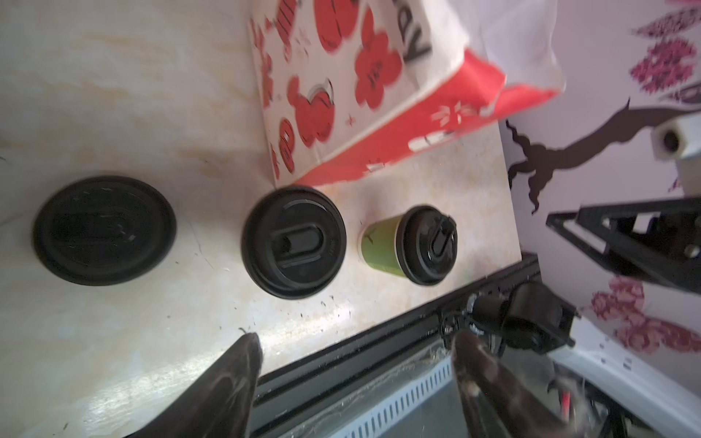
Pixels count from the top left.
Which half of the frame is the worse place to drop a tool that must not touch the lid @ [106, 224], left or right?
left
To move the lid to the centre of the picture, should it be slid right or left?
right
